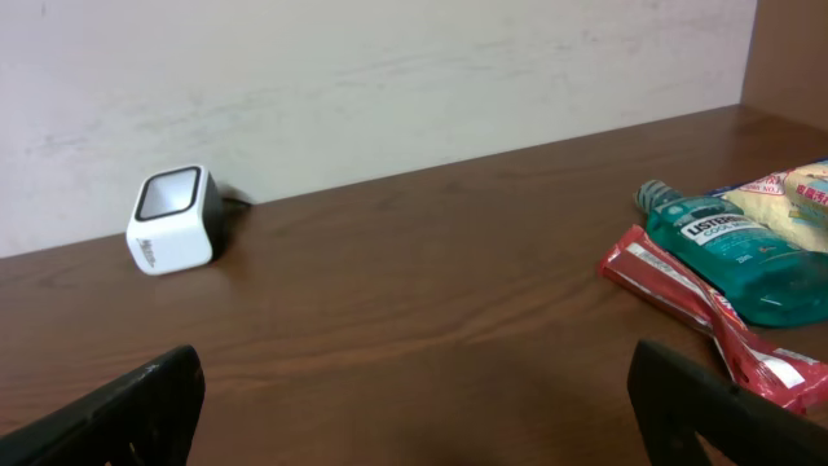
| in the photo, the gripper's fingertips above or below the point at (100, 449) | above |
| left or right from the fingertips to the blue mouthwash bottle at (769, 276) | right |
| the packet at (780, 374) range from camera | 21.7cm |
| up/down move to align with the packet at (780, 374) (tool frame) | 8.7cm down |
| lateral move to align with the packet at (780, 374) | 19.3cm right |
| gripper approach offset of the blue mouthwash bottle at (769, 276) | 16.1cm |
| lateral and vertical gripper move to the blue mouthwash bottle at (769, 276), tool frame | 23.0cm right, 6.6cm down |
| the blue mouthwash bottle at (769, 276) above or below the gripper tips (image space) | above |
